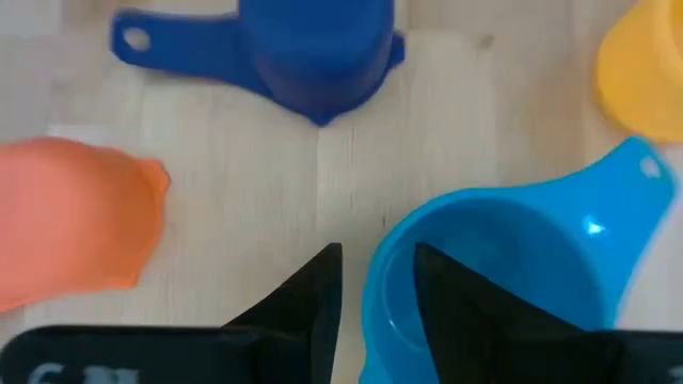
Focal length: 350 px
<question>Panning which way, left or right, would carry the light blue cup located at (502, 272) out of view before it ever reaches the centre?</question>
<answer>left</answer>
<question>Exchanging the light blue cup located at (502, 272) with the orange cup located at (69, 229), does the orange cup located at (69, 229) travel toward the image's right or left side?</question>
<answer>right</answer>
